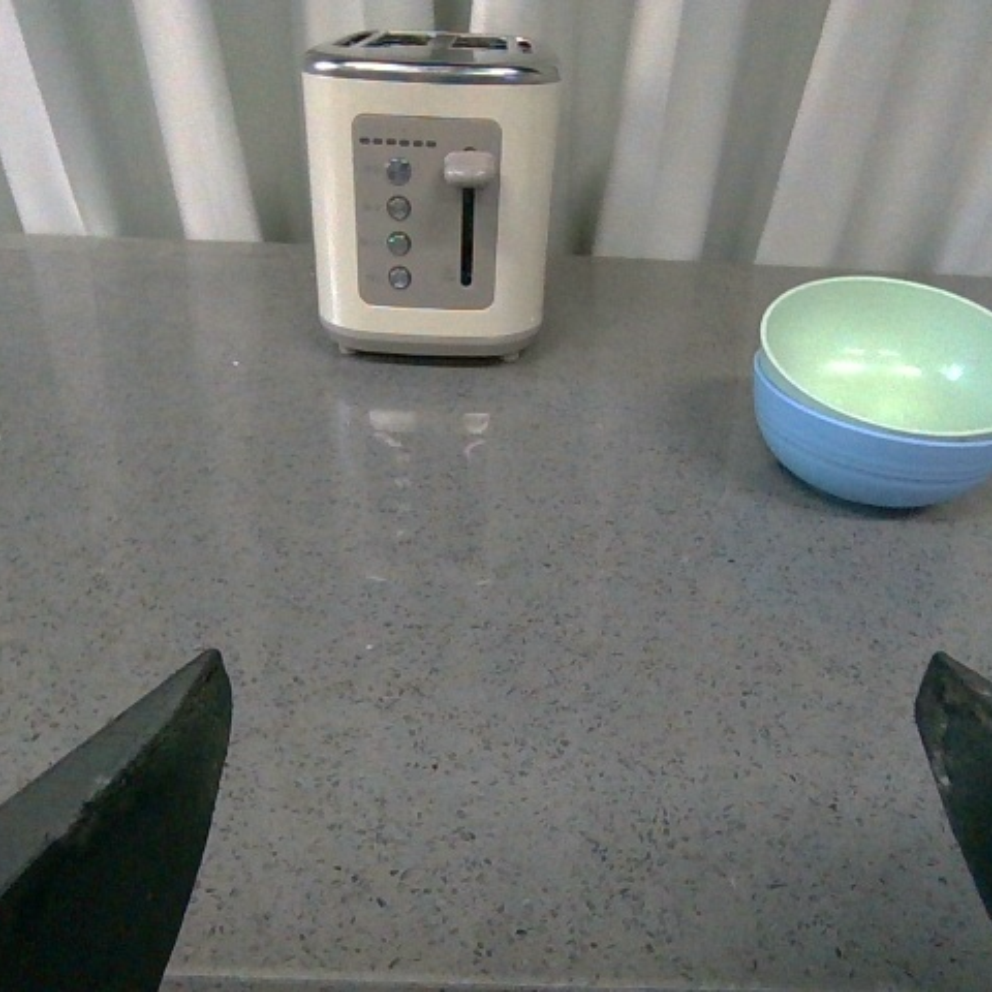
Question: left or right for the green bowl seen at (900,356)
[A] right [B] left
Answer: [A] right

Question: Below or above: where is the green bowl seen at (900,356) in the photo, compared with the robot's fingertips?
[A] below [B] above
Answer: [B] above

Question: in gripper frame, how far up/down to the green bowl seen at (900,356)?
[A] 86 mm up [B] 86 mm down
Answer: [B] 86 mm down

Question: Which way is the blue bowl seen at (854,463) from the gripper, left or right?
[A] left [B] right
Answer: [B] right

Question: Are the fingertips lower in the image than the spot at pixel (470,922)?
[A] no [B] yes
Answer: [A] no

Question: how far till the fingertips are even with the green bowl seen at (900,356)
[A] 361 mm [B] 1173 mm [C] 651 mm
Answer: [A] 361 mm

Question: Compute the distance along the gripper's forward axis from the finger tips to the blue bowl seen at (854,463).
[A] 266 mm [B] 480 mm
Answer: [A] 266 mm

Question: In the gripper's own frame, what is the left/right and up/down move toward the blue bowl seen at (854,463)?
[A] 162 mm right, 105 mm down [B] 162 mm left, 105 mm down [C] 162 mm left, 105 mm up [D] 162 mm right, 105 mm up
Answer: [A] 162 mm right, 105 mm down

